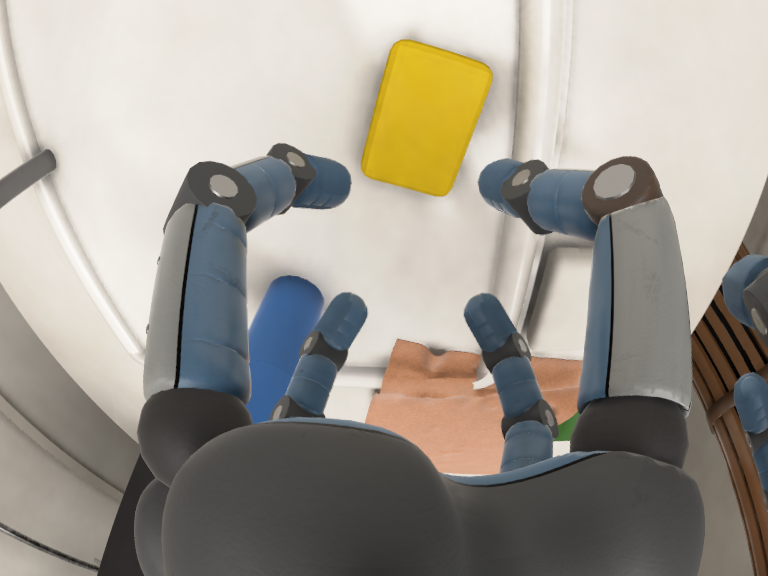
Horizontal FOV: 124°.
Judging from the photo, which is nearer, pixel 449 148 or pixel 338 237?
pixel 449 148

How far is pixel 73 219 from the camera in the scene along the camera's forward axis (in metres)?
0.350

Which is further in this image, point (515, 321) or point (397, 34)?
point (515, 321)

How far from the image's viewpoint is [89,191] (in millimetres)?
322

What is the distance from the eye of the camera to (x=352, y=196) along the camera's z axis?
1.046 ft

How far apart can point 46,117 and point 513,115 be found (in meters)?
0.516

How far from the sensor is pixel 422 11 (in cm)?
20.9

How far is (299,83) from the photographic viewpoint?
252 millimetres

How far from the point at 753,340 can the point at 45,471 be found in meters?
2.230

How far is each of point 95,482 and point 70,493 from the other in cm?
13.6

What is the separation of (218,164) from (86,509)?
5.479 feet

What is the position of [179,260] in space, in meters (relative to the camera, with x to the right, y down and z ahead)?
(-0.043, -0.006, 0.067)

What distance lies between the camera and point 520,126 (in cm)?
25.1

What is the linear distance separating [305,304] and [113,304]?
35.5 cm

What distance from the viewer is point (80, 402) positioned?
0.981m

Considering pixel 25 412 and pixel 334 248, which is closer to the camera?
pixel 334 248

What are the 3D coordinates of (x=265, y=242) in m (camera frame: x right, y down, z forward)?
(-0.125, -0.048, 0.359)

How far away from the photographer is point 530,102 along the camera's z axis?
23.3 cm

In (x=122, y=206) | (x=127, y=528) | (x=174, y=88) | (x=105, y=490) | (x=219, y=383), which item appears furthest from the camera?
(x=105, y=490)

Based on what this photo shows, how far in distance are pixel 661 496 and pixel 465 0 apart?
0.295 metres

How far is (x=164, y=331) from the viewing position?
0.057m

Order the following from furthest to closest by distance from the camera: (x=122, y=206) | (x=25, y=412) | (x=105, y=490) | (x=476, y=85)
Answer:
(x=105, y=490) > (x=25, y=412) > (x=122, y=206) > (x=476, y=85)

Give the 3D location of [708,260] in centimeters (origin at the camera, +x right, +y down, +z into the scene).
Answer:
(42.4, -3.6, 32.8)
